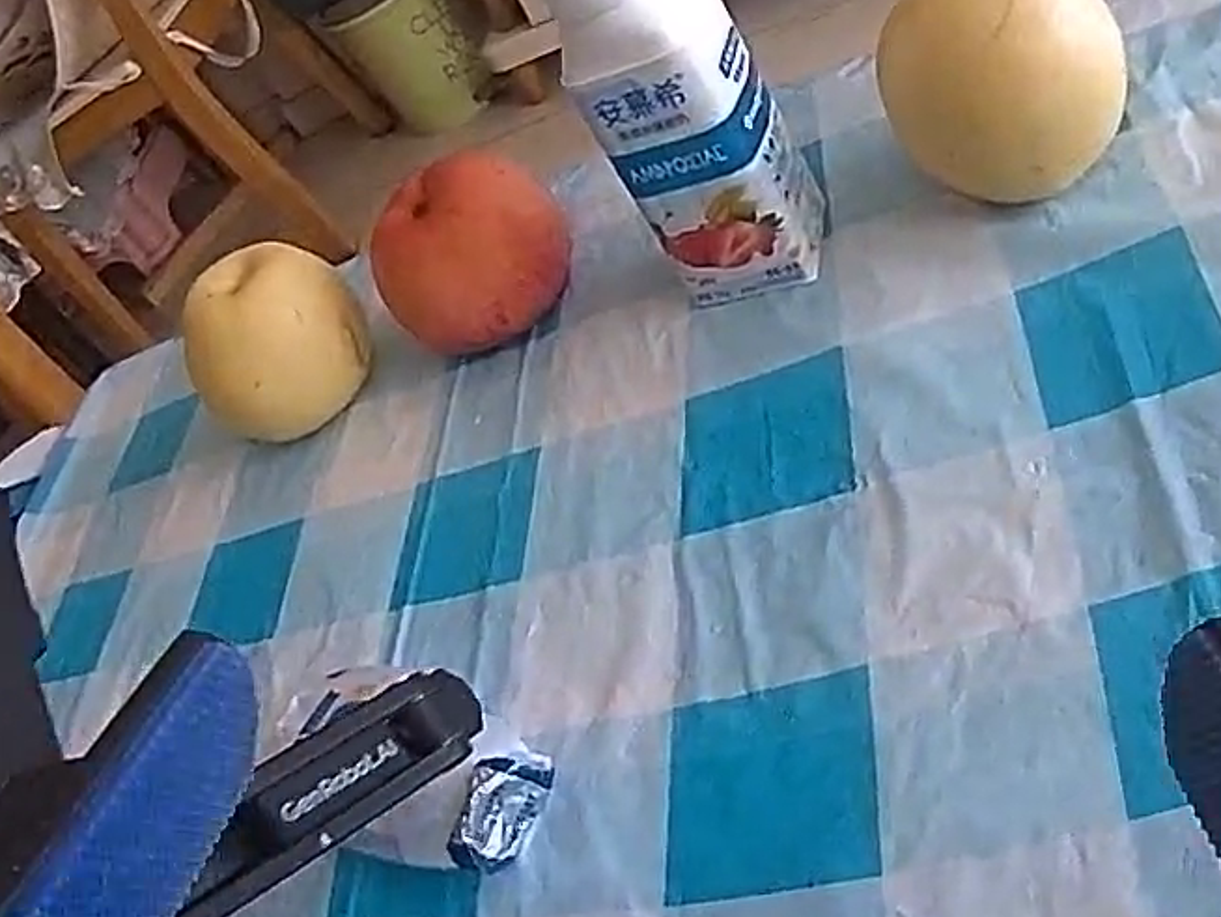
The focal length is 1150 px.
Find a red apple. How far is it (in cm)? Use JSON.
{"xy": [467, 253], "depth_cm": 41.8}
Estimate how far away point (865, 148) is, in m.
0.431
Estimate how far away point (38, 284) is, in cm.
163.7
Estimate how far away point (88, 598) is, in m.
0.467
